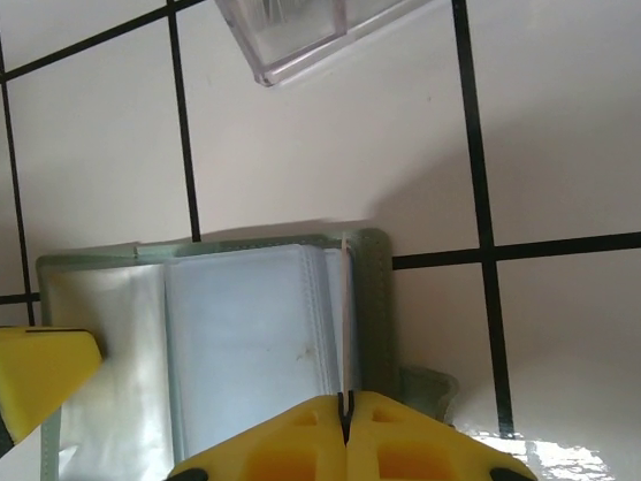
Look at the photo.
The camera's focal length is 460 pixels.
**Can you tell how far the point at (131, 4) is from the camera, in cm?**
Close to 17.7 centimetres.

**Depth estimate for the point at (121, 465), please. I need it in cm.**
18.5 centimetres.

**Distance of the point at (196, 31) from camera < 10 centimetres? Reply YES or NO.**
NO

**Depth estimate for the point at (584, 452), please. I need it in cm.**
Close to 11.4 centimetres.

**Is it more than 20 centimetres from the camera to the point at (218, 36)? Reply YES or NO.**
NO

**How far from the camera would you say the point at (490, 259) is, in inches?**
Roughly 4.8 inches.

